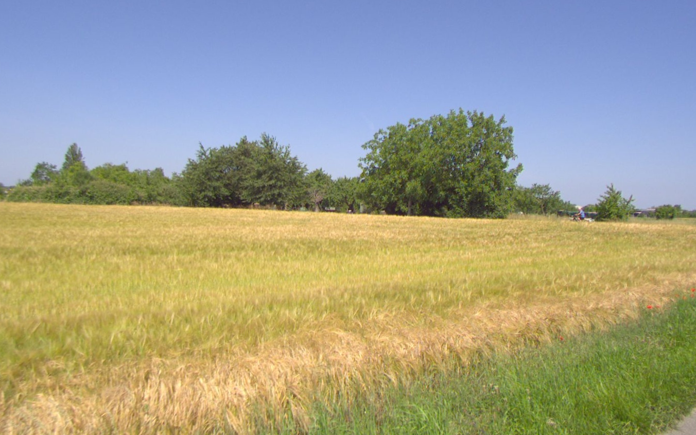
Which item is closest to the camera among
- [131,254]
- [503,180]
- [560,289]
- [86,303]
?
[86,303]

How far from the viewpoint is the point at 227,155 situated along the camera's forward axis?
214 ft

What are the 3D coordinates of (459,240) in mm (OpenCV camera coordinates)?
(5341, 1067, 24867)

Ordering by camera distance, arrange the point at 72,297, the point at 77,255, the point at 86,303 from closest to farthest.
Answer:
the point at 86,303, the point at 72,297, the point at 77,255

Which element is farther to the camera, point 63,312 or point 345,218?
point 345,218

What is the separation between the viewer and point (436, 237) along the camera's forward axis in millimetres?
26384

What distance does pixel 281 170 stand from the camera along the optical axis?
5656 centimetres

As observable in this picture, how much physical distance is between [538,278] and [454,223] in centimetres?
2727

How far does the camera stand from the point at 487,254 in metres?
19.7

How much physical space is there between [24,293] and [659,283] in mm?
12961

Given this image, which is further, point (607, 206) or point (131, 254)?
point (607, 206)

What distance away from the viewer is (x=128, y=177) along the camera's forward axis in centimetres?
6863

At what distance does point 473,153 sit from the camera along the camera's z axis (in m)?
48.0

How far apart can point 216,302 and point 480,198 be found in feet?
137

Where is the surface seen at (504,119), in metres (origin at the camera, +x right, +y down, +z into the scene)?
(14.68, -8.95, 49.25)

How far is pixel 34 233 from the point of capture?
827 inches

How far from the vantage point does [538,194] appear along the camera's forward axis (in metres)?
73.7

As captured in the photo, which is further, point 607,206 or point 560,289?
point 607,206

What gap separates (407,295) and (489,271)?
6.83 metres

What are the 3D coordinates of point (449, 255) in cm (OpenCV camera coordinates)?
(362, 132, 1869)

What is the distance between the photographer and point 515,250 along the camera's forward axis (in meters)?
21.3

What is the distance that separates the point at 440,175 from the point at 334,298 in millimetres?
40304

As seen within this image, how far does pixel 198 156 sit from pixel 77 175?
15.8m
